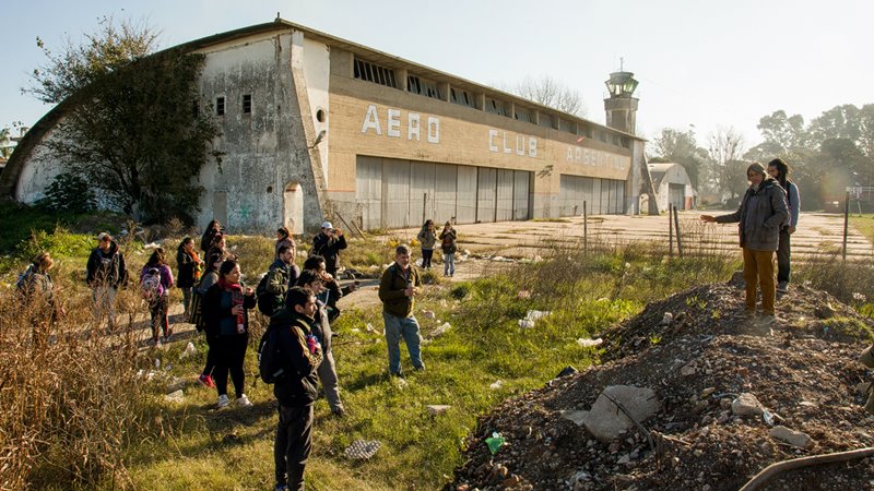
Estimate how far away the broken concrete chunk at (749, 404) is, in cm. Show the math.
Edge pixels: (731, 407), (763, 407)
True size ≈ 21.1 cm
Size in the image = 763 − 731 = 32 px
Focal length ≈ 590 px
Depth = focal length × true size ÷ size in the image = 590 × 21.1 ÷ 32 = 389.0 cm
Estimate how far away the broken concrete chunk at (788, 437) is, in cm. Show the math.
Edge pixels: (769, 430), (813, 445)
True size ≈ 27.2 cm
Size in the image = √((813 − 769)² + (445 − 430)²) = 46 px
Depth = focal length × true size ÷ size in the image = 590 × 27.2 ÷ 46 = 348.9 cm
